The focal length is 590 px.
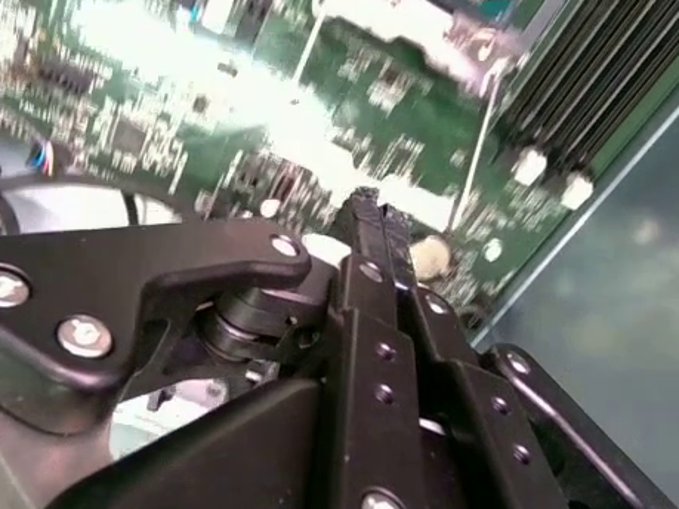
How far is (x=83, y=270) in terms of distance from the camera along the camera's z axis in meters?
0.08

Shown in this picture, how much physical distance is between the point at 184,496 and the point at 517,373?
0.246ft

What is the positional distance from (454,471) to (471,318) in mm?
173

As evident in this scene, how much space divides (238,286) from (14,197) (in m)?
0.19

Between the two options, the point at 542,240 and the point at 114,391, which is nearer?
the point at 114,391

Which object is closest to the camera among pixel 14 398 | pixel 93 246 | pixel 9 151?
pixel 14 398

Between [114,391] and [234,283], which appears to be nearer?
[114,391]

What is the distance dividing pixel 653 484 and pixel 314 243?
0.09m

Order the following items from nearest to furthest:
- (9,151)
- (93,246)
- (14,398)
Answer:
1. (14,398)
2. (93,246)
3. (9,151)

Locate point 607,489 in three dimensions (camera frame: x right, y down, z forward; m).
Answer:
(0.045, 0.039, 0.097)

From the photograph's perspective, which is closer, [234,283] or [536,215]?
[234,283]

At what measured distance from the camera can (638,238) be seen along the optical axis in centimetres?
19.6

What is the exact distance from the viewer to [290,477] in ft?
0.23

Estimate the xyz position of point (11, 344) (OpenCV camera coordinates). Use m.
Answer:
(-0.037, 0.010, 0.064)

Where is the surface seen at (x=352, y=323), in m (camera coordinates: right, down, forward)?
(0.002, 0.011, 0.096)

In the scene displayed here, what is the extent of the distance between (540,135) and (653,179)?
0.131ft

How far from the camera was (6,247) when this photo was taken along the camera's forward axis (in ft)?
0.25

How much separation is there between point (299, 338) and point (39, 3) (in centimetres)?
15.6

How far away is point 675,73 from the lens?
0.20 m

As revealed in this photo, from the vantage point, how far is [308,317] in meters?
0.11

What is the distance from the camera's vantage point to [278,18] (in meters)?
0.19

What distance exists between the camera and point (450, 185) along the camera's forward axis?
22.7cm

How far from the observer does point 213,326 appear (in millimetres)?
107
